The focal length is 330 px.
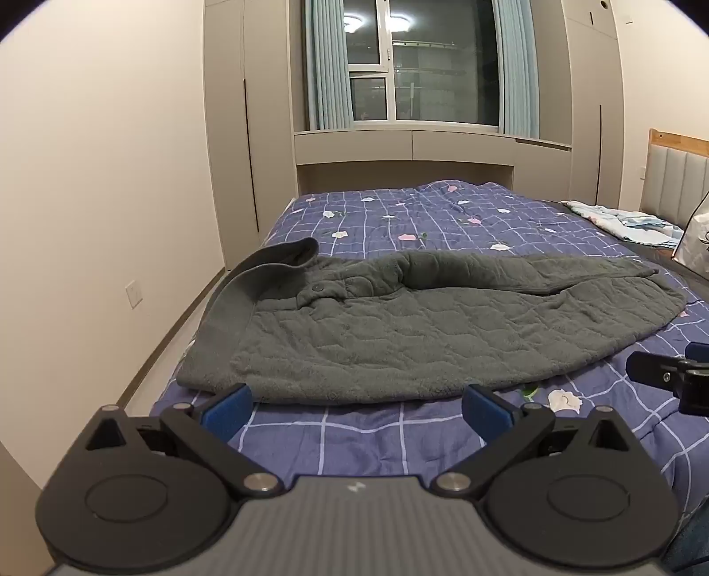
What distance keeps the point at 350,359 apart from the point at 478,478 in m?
0.282

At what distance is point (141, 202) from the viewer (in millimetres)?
1144

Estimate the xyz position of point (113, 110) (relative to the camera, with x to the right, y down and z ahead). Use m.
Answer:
(-0.957, -0.764, 0.834)

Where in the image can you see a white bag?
(696, 242)

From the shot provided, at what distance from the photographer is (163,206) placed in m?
1.327

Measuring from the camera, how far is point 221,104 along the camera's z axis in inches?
63.55

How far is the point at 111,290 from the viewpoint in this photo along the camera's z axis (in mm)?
971

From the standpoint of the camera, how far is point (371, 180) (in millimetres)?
2041

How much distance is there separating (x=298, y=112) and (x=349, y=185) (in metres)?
0.619

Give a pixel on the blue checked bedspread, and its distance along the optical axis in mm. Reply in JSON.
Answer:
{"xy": [355, 434], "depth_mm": 257}

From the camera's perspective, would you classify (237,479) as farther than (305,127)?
No

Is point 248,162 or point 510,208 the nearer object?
point 510,208

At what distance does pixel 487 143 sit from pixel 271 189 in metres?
1.381

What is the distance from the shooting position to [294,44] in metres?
1.600

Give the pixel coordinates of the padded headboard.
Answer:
(678, 177)

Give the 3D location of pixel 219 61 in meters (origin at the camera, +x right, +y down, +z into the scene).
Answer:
(-0.857, -1.513, 1.471)

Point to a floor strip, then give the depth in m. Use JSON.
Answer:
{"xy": [176, 327], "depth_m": 1.444}

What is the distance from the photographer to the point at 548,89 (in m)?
1.776

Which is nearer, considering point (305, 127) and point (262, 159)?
point (262, 159)

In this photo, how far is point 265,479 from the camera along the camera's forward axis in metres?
0.062

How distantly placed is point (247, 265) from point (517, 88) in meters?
2.594
